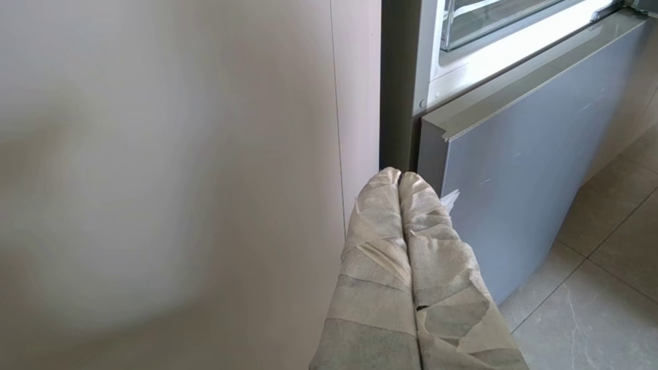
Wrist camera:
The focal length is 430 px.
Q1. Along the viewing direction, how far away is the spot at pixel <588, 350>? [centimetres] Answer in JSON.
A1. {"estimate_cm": 108.3}

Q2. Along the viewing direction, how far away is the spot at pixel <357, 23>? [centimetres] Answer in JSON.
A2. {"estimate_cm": 43.9}

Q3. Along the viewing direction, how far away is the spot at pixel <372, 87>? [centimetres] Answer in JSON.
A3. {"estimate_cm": 50.4}

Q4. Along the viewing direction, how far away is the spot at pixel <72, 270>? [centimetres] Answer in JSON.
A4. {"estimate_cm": 37.9}

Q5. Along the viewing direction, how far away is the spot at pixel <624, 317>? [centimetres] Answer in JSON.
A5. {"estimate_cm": 113.7}

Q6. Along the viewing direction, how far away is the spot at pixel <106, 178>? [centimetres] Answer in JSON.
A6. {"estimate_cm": 35.6}

